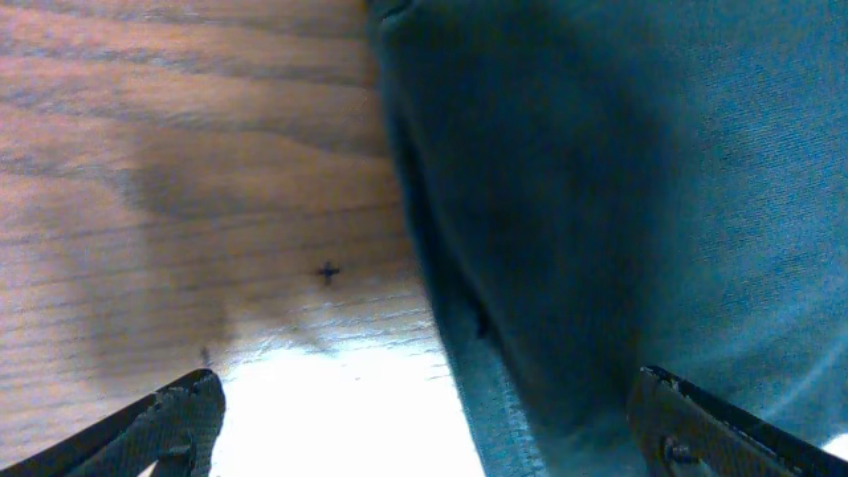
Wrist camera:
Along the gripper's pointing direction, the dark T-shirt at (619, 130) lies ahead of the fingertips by 4.9 cm.
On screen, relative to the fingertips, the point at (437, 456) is lower.
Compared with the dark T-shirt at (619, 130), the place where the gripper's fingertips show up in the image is lower.
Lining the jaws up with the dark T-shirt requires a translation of 5.4 cm to the right and 4.7 cm up.
